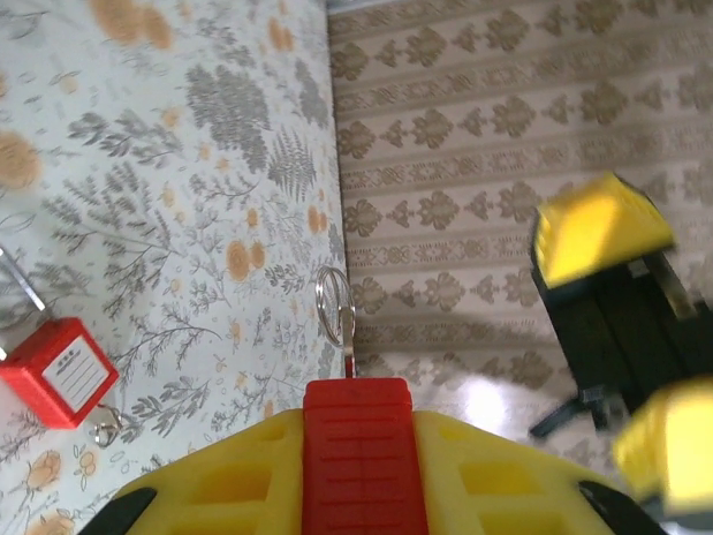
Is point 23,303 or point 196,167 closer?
point 23,303

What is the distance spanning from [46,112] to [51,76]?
0.022m

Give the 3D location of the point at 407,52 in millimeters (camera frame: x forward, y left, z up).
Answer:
(783, -89, 376)

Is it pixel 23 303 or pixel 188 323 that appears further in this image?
pixel 188 323

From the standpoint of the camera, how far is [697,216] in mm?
677

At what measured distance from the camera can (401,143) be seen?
792 millimetres

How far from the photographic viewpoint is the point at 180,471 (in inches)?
2.71

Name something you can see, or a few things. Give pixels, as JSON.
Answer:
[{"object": "key", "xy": [347, 356]}]

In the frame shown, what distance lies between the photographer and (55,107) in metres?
0.256

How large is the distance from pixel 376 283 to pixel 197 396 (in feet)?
1.602

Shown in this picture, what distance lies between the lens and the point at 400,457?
7.4 centimetres

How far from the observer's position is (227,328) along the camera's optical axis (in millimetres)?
409

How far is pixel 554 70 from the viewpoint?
28.37 inches

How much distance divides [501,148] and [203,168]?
0.532m

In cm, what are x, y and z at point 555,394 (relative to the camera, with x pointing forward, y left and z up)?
(74.0, -33.2, -21.2)

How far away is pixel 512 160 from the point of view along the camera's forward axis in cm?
74.4

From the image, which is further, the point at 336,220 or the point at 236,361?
the point at 336,220
